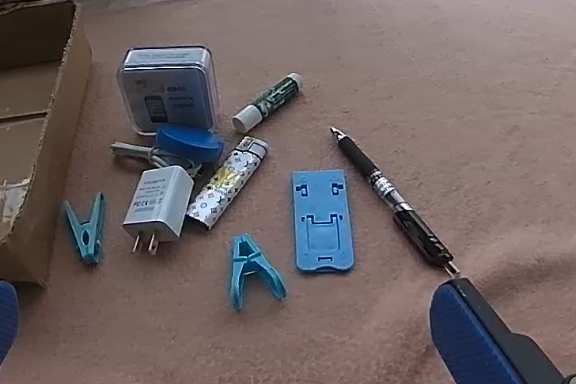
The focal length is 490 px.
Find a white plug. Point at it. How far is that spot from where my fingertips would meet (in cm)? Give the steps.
Where the fingertips would meet: pixel (226, 271), depth ≈ 12.9 cm
White plug: pixel (164, 190), depth ≈ 31.9 cm
Forward = object depth - fingertip depth = 31.9 - 12.9 = 19.0 cm
Right of the fingertips ≈ -3.9 cm
Down from the fingertips ≈ -0.1 cm
Distance = √(forward² + right² + down²) = √(19.0² + (-3.9)² + (-0.1)²) = 19.4 cm
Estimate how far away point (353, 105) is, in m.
0.395
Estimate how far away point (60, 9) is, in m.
0.434
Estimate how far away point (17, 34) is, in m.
0.448
